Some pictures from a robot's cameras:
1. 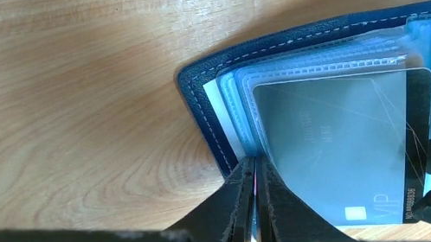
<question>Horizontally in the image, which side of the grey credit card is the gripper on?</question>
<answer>Left</answer>
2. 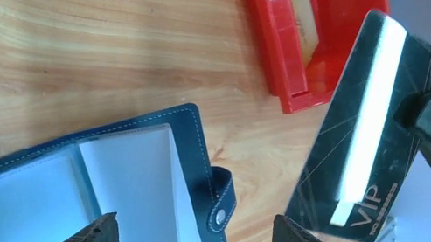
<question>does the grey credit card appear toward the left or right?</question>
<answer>Right</answer>
